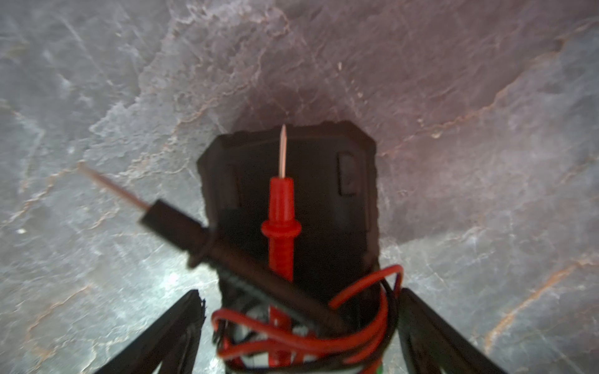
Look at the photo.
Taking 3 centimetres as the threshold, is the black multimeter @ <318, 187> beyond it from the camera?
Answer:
yes
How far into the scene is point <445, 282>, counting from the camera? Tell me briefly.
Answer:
13 centimetres.
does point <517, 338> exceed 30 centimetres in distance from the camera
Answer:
no
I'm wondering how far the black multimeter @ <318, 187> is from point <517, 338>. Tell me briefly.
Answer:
Roughly 19 centimetres in a straight line.
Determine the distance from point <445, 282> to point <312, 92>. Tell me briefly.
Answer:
About 13 centimetres.
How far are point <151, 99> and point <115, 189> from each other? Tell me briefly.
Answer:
5 centimetres
